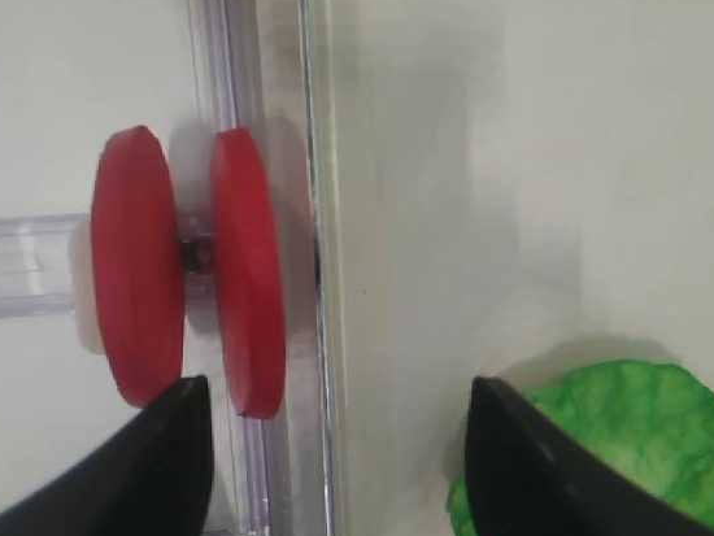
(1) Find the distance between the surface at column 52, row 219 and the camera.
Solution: The depth is 8.6 in.
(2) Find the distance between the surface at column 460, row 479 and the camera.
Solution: The depth is 9.4 in.
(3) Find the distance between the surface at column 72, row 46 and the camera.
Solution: The depth is 8.2 in.
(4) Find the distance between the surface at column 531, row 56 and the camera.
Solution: The depth is 8.9 in.
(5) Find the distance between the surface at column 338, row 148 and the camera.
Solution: The depth is 8.9 in.
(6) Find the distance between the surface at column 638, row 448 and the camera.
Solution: The depth is 9.5 in.
